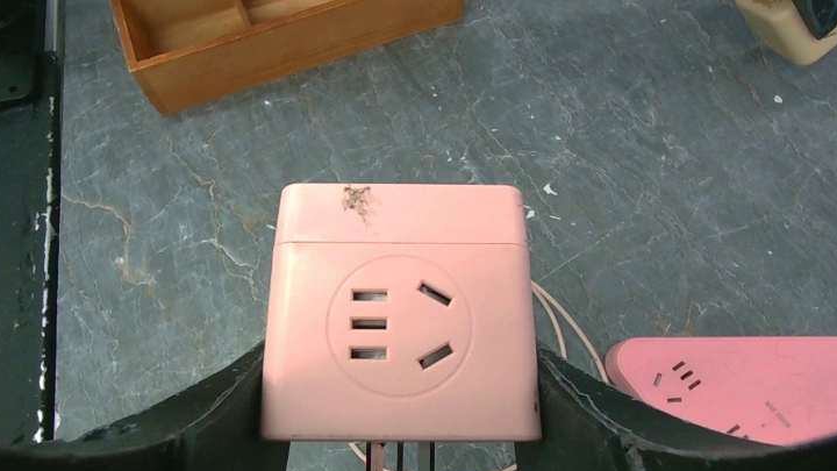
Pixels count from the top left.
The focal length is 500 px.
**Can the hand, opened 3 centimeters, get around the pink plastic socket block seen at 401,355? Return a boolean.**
false

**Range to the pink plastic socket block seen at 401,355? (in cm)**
10

